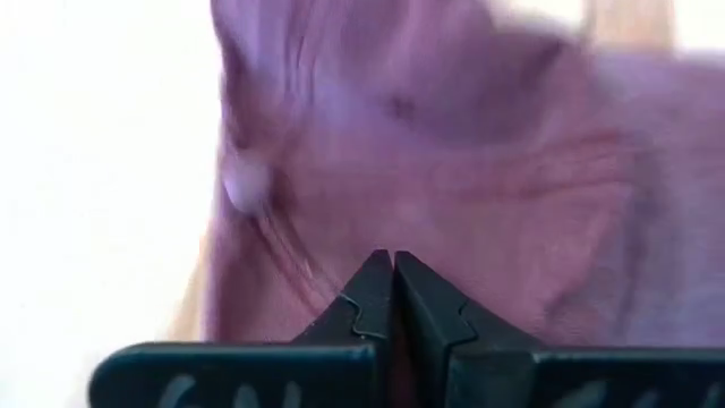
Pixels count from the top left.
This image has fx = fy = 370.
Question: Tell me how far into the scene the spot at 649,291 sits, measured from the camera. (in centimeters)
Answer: 13.2 cm

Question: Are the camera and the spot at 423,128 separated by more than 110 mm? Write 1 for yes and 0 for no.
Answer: 1

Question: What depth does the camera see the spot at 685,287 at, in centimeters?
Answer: 13.4 cm

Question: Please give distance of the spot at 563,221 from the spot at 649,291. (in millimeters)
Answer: 39 mm

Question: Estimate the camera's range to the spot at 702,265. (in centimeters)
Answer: 13.6 cm

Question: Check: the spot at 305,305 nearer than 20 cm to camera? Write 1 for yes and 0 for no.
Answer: 1

